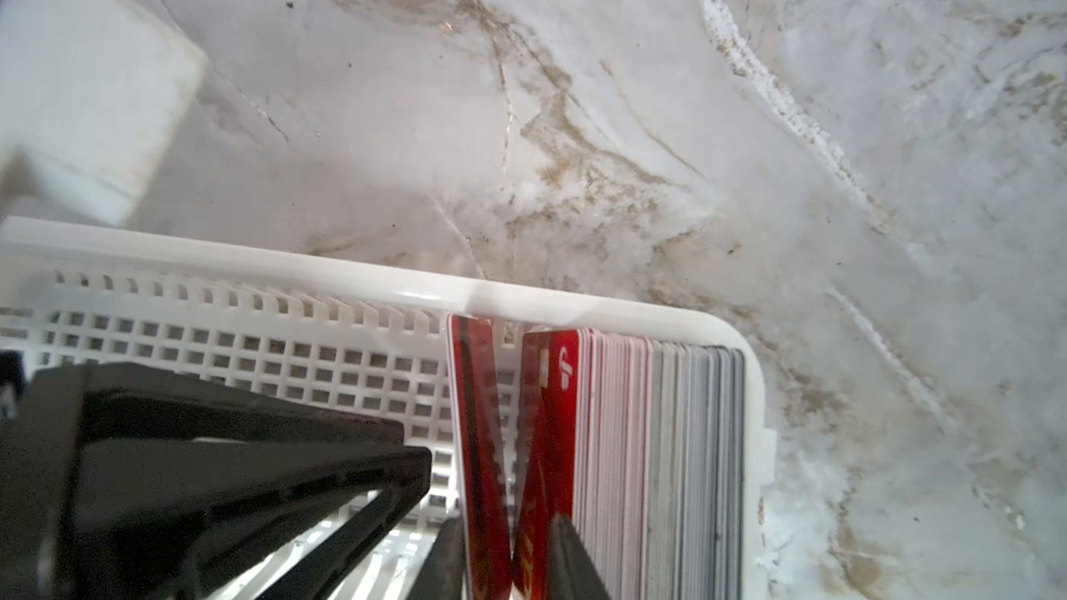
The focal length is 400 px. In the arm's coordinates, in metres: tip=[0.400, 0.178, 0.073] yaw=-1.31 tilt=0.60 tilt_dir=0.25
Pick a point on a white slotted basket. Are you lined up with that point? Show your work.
White slotted basket: pixel (312, 330)
Spot straight below the gripper: (511, 529)
Offset right in the picture ≈ -0.076 m
Offset up in the picture ≈ 0.050 m
Picture right, in the arm's axes = (cos(yaw), sin(yaw)) = (cos(-1.31), sin(-1.31)) = (0.258, -0.966)
Picture up, in the arm's axes = (-sin(yaw), cos(yaw)) = (0.966, 0.258)
Move = offset right · picture right + offset up · picture up = -0.076 · (0.258, -0.966) + 0.050 · (0.966, 0.258) = (0.029, 0.086) m
Target = tip + move = (0.400, 0.178) + (0.029, 0.086) = (0.429, 0.264) m
Distance to move = √(0.029² + 0.086²) = 0.091 m
Lined up (within 0.02 m)? 0.091 ≥ 0.02, so no
